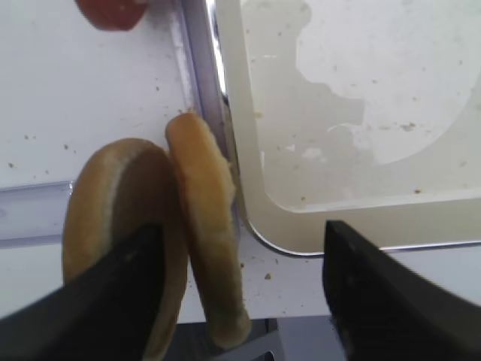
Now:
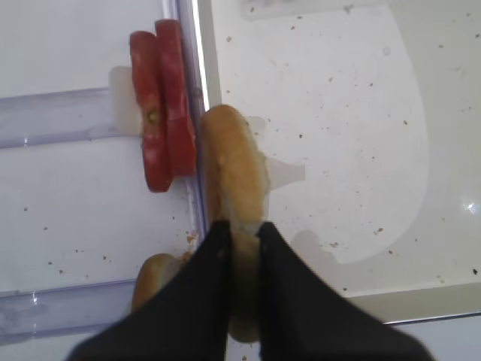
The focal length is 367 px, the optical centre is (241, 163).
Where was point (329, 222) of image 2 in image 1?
[403, 92]
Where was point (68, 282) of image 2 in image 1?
[22, 180]
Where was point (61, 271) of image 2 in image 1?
[11, 165]
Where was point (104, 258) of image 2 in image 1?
[66, 147]
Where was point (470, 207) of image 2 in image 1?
out of view
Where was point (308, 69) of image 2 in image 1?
out of view
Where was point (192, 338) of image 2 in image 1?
on the gripper
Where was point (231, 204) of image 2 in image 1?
moved
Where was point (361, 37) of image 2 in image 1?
out of view
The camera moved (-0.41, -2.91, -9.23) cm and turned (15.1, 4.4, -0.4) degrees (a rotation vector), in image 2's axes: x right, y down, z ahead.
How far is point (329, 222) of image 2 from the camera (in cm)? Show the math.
In image 1: (403, 92)
Lens distortion: small
Corrected for the turn = (403, 92) rotated by (-15.1, -4.4, 0.4) degrees = (368, 191)
Shift in x = 368 - 329 = 39 px
Pixels from centre = 368 - 241 = 127 px
Depth = (focal length * move right - pixels from centre * move ahead) / shift = (367 * (-0.41) - 127 * (-9.23)) / 39 = (-150.47 - (-1172.21)) / 39 = 1021.74 / 39 = 26.2 cm
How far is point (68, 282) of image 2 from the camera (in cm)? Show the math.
In image 1: (22, 180)
Lens distortion: small
Corrected for the turn = (22, 180) rotated by (-15.1, -4.4, 0.4) degrees = (-31, 282)
Shift in x = -31 - 68 = -99 px
Pixels from centre = -31 - 241 = -272 px
Depth = (focal length * move right - pixels from centre * move ahead) / shift = (367 * (-0.41) - (-272) * (-9.23)) / (-99) = (-150.47 - 2510.56) / (-99) = -2661.03 / (-99) = 26.9 cm
